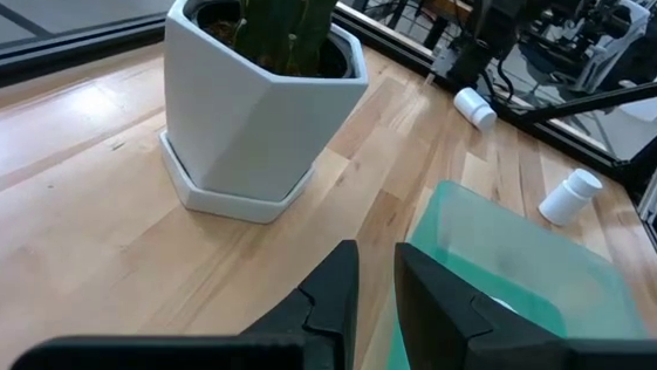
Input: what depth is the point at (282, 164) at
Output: roughly 281 mm
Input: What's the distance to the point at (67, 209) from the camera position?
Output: roughly 266 mm
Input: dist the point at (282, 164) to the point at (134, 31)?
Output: roughly 292 mm
